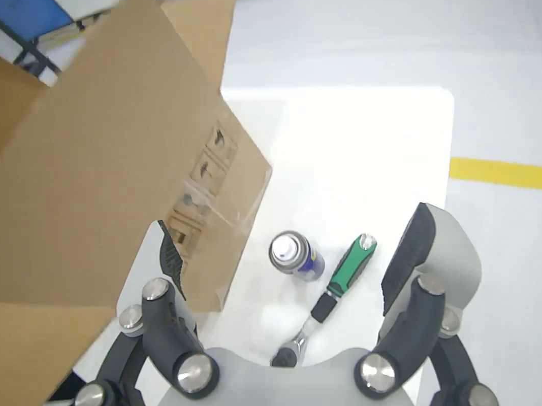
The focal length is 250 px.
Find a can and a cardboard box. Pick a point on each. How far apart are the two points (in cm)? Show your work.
Can: at (293, 256), depth ≈ 23.6 cm
Cardboard box: at (103, 153), depth ≈ 17.8 cm
Difference in the image plane ≈ 16.6 cm
Depth difference = 23.6 - 17.8 = 5.8 cm
Straight-line distance = sqrt(difference in the image plane^2 + depth difference^2) = sqrt(16.6^2 + 5.8^2) = 17.6 cm
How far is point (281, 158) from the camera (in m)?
0.408
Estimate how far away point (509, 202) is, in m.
0.845
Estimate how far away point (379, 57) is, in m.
1.278
